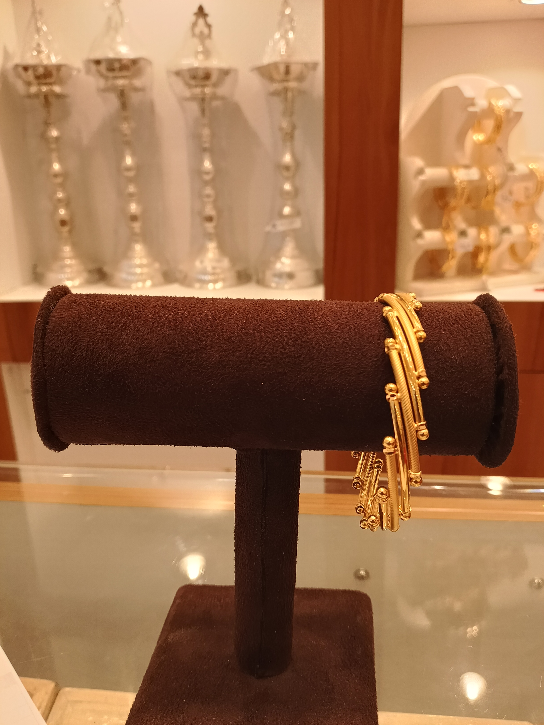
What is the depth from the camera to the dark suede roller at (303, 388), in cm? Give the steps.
Edges: (32, 370), (517, 382)
Actual size parallel to the image plane ~ 15.3 cm
Size in the image = sqrt((517 - 32)**2 + (382 - 370)**2) = 485 px
Focal length ~ 570 px
Depth = focal length * actual size / size in the image = 570 * 15.3 / 485 = 18.0 cm
